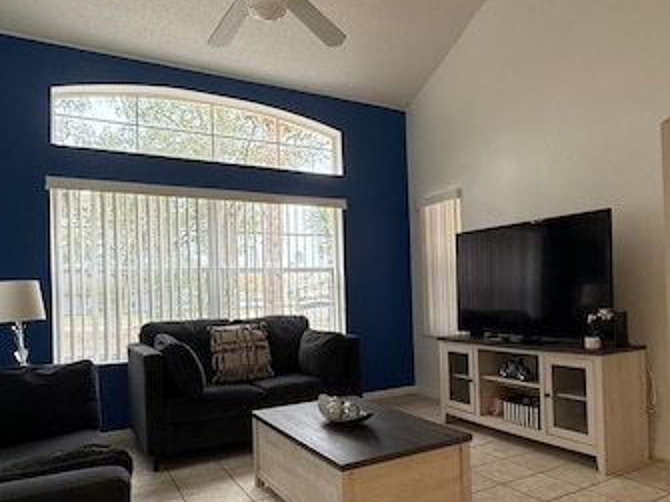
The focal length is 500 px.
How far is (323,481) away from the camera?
2139 millimetres

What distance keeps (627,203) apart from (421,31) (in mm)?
2385

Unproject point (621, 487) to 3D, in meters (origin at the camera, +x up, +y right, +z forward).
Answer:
(-1.32, 1.60, 2.55)

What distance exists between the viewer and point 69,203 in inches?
162

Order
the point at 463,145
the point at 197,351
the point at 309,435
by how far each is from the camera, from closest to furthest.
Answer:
the point at 309,435 → the point at 197,351 → the point at 463,145

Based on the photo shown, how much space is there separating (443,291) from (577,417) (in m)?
2.07

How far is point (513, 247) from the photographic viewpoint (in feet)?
11.7

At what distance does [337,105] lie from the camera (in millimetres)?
5189

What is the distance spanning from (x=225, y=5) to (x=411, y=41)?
5.37 ft

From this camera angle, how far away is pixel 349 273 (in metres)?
5.07

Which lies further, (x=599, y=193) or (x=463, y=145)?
(x=463, y=145)

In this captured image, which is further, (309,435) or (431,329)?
(431,329)

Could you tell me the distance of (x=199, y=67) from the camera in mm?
4552

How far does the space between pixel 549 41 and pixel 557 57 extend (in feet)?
0.53

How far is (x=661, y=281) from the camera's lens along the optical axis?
2.93 metres

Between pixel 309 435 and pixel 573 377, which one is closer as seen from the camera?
pixel 309 435

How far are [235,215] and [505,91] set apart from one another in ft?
8.45

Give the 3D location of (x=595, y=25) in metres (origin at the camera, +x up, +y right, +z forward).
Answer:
(1.55, 1.80, 3.38)

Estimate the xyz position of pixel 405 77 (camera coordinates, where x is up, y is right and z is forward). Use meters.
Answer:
(1.71, 0.73, 5.03)

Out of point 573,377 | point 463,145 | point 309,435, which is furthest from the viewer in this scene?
point 463,145

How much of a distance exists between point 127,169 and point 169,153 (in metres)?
0.38

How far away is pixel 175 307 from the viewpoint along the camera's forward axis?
4339 millimetres

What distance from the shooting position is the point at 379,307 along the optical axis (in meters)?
5.19
